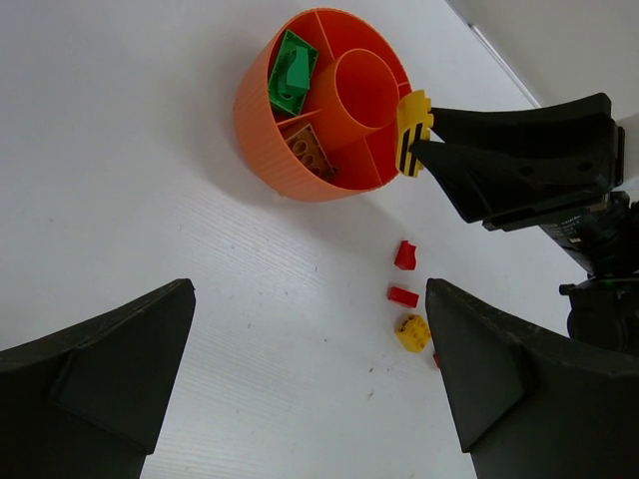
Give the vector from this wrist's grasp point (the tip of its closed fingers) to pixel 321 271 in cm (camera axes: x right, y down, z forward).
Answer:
(0.5, 1.1, 25.0)

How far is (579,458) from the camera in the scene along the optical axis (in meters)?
0.07

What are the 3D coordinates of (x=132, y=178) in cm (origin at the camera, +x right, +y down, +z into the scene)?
(-15.2, -5.4, 31.0)

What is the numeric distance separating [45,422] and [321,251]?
13.11 inches

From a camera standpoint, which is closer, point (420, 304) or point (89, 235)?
point (89, 235)

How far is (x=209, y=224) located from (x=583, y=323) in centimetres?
31.8

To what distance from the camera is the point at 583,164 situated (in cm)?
23.9

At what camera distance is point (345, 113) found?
0.919 feet

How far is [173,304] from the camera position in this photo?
0.436 feet

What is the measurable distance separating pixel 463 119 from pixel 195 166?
0.727 ft

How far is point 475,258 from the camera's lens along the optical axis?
528 mm

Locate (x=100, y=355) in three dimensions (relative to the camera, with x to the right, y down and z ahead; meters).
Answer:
(-0.051, 0.026, 0.090)

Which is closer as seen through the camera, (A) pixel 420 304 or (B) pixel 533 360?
(B) pixel 533 360

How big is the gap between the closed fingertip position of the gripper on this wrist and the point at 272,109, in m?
0.19

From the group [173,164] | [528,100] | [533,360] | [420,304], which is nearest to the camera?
[533,360]

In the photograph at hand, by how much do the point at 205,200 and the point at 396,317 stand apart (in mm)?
249

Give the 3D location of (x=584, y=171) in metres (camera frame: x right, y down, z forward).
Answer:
(0.163, -0.046, 0.240)

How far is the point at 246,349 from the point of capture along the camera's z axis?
1.157ft

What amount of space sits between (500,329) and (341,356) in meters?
0.33

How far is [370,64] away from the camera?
30.3 cm

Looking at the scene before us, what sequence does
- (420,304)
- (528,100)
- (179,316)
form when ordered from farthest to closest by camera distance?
(528,100)
(420,304)
(179,316)

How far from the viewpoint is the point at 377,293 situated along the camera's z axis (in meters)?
0.43

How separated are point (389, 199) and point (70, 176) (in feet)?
1.02

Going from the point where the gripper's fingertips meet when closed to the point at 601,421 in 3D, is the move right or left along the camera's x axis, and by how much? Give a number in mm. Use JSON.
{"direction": "right", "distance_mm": 47}

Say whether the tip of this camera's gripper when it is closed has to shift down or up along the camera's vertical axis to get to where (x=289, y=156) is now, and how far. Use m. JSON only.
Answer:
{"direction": "up", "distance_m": 0.081}

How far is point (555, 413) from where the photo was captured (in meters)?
0.07

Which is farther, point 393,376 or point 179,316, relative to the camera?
point 393,376
